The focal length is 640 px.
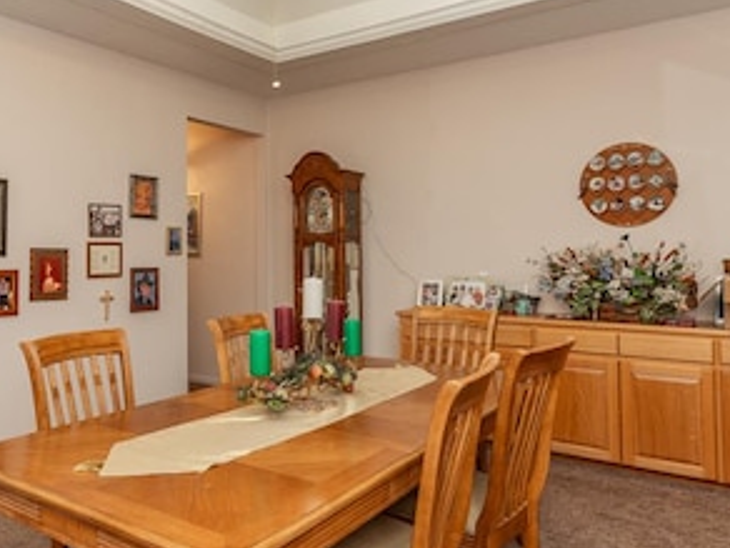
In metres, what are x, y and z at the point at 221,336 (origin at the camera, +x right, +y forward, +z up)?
(-0.64, 2.69, -0.26)

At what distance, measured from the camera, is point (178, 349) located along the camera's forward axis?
4.74 metres

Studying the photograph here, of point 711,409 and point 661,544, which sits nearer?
point 661,544

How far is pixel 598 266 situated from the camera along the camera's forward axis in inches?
167

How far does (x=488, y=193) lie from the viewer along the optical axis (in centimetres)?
483

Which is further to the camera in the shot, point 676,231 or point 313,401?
point 676,231

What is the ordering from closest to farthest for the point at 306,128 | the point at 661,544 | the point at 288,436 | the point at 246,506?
the point at 246,506 < the point at 288,436 < the point at 661,544 < the point at 306,128

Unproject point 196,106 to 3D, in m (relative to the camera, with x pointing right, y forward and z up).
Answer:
(-1.38, 4.88, 1.34)

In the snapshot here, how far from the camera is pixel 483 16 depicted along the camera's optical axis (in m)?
3.93

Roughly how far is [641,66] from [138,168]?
3.40 meters

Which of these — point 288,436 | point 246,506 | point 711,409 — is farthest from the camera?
point 711,409

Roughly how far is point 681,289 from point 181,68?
3.66m

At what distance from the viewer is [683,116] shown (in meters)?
4.24

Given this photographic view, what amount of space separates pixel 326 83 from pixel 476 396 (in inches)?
167

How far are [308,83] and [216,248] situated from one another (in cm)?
180

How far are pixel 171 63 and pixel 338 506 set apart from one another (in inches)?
156

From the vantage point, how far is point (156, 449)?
1.71 m

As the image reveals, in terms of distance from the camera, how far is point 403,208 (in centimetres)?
515

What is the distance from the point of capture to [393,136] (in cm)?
517

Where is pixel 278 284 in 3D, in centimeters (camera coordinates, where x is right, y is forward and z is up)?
(-83, 571, -8)

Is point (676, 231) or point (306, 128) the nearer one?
point (676, 231)

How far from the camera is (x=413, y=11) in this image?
159 inches

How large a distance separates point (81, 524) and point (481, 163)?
4.02 meters
